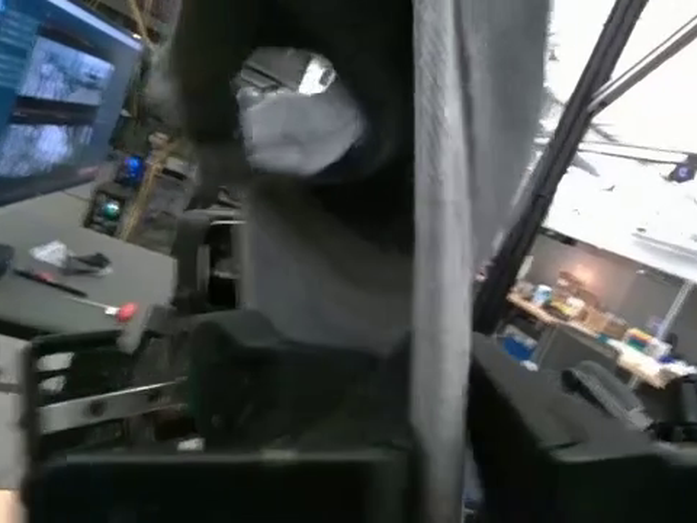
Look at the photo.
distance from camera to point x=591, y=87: 59.7 cm.
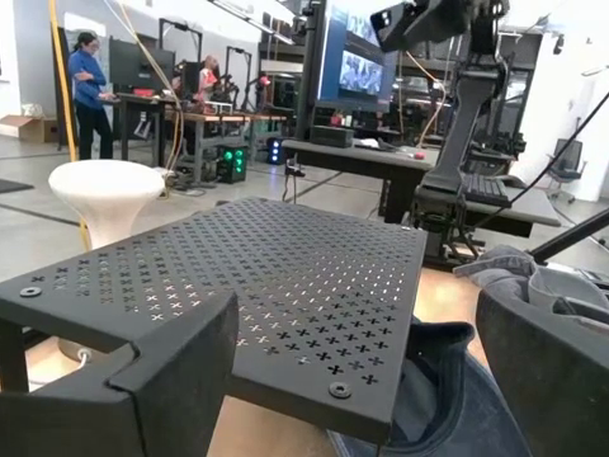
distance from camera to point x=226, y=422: 34.1 cm.
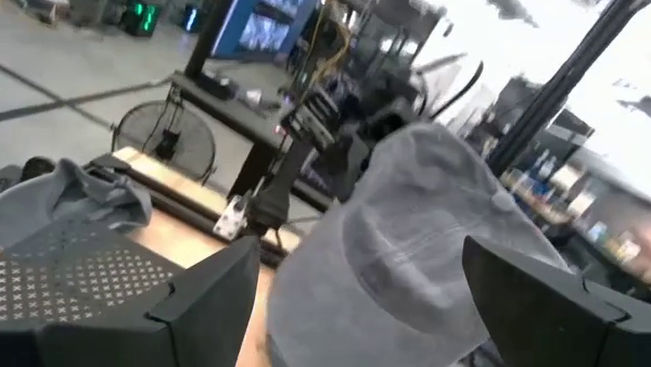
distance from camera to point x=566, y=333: 6.6 cm.
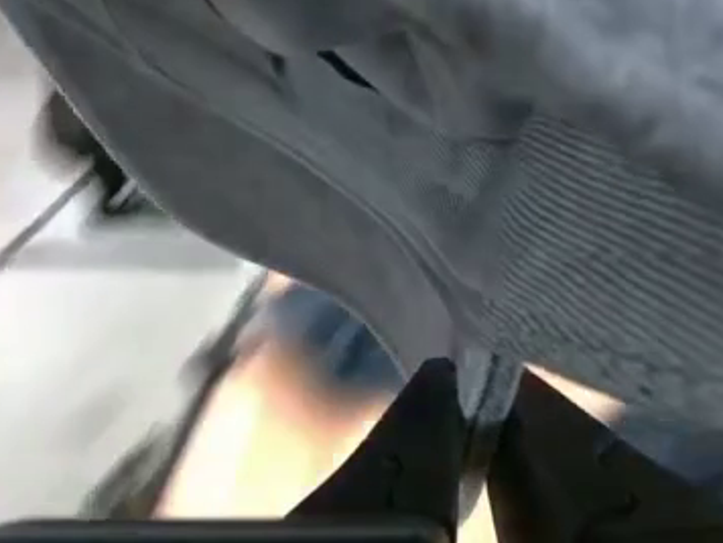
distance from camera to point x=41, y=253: 262.9 cm.
